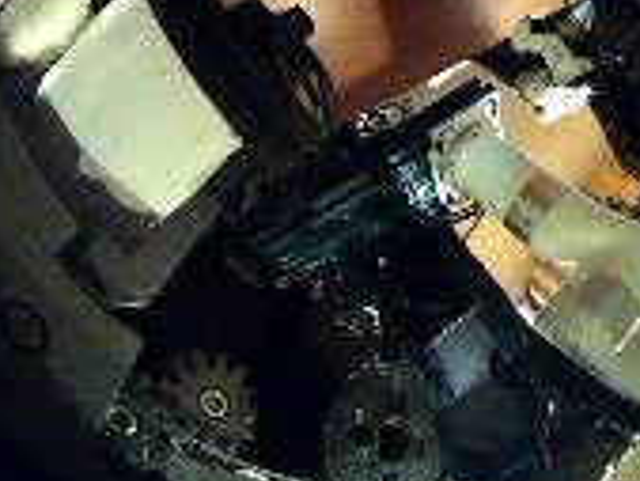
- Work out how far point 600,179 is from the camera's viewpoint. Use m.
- ~3.217 meters
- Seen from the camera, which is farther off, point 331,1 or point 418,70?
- Point 418,70
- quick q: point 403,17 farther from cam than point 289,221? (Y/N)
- N
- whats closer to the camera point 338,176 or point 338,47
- Point 338,47
